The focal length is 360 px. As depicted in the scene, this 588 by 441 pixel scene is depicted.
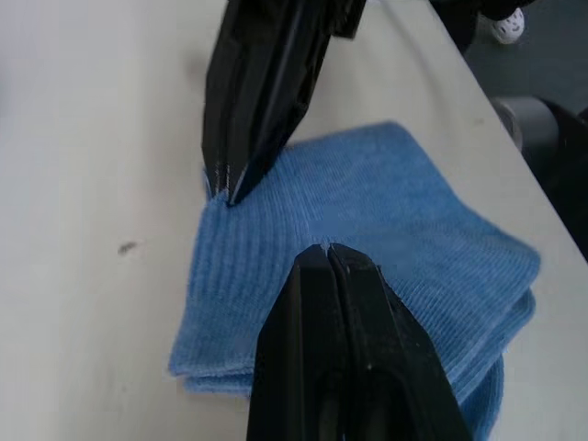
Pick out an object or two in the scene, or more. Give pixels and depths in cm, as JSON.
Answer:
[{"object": "blue fabric", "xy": [386, 211], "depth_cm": 12.8}]

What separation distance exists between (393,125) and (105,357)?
138 mm

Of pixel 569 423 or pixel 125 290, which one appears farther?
pixel 125 290

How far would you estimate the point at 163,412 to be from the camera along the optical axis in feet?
0.345

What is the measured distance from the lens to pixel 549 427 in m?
0.099

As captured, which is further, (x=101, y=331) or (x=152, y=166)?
(x=152, y=166)

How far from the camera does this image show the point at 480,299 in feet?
0.324

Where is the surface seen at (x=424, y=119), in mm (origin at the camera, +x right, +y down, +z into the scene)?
(57, -44, 159)

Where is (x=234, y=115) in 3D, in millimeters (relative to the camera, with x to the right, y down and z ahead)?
(-18, -32, 111)

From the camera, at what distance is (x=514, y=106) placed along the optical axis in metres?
0.314

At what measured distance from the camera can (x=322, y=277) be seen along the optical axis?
7.3 cm

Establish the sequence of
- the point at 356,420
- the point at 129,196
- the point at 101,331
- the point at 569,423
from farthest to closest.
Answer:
the point at 129,196, the point at 101,331, the point at 569,423, the point at 356,420

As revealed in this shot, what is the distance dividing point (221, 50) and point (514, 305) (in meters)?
0.115

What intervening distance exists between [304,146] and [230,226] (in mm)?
45

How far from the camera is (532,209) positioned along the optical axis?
0.133 metres

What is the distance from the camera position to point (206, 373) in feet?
0.324

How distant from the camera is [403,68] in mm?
175

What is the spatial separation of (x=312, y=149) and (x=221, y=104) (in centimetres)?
4.2
